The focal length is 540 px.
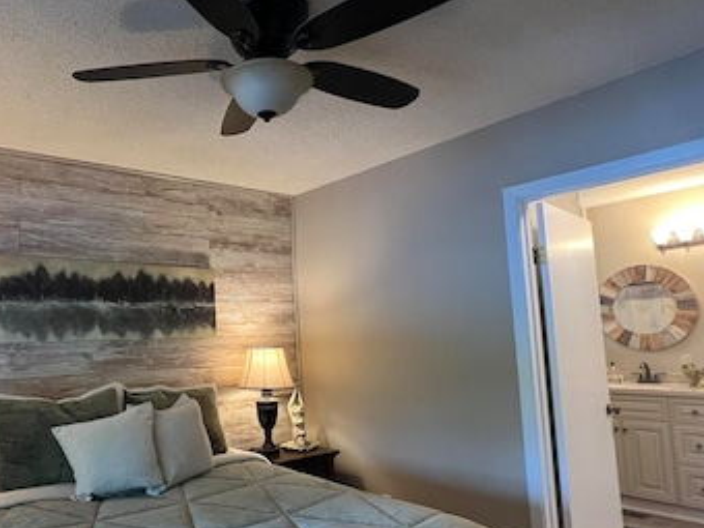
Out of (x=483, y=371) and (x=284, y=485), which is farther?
(x=483, y=371)

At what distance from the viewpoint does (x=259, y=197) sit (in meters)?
3.97

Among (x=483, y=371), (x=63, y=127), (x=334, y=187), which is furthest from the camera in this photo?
(x=334, y=187)

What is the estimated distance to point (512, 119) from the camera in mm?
3049

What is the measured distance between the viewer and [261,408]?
11.1ft

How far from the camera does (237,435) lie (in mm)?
3525

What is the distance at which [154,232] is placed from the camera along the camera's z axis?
3.29m

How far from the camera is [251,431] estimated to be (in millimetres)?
3611

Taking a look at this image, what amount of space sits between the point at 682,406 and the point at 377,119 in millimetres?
3217

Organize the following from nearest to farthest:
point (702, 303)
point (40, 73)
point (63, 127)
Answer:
point (40, 73) → point (63, 127) → point (702, 303)

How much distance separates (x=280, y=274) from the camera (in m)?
4.02

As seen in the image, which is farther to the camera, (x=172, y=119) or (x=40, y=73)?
(x=172, y=119)

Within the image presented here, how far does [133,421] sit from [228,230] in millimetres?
1717

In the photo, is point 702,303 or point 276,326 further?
point 702,303

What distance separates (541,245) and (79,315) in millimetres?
2509

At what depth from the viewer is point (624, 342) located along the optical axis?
5141 mm

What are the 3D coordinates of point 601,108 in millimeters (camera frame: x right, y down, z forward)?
(1073, -690, 2794)

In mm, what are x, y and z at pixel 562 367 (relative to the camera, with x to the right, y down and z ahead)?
(1013, 541, 3015)

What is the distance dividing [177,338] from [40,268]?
938 millimetres

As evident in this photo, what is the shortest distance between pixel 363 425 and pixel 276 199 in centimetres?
174

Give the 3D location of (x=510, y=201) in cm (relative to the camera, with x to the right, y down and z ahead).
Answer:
(75, -30, 301)

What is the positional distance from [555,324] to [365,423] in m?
1.28

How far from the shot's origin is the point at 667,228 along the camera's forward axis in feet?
16.5
